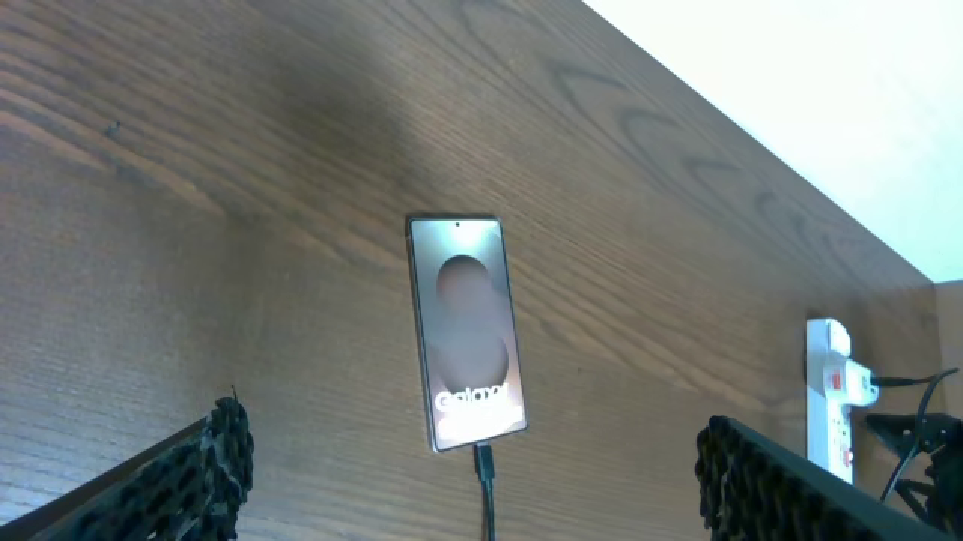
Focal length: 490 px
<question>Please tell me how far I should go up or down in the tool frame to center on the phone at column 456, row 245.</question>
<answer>Down by 2.7 inches.</answer>
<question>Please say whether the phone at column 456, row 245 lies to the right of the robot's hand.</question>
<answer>No.</answer>
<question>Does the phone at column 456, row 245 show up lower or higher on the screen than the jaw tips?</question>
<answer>Higher.</answer>
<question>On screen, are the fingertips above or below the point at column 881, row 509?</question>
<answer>Above.</answer>
